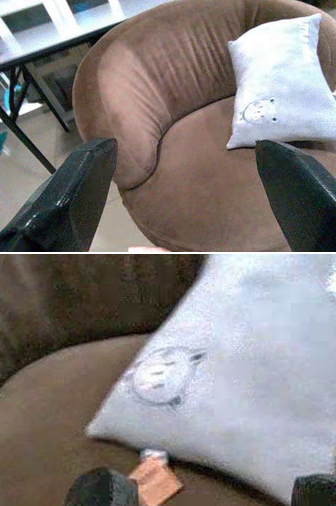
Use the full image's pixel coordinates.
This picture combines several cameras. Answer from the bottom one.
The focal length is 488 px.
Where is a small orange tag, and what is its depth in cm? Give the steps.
Position in the image: (155, 480)
Edges: (140, 464), (166, 500)
Span in the image = sqrt((166 - 140)**2 + (500 - 464)**2) = 44 px
Physical span ~ 4.7 cm
Distance = focal length * physical span / span in the image = 488 * 4.7 / 44 = 52.1 cm
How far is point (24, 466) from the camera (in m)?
0.576
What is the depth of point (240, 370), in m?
0.481
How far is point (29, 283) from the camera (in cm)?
69.6
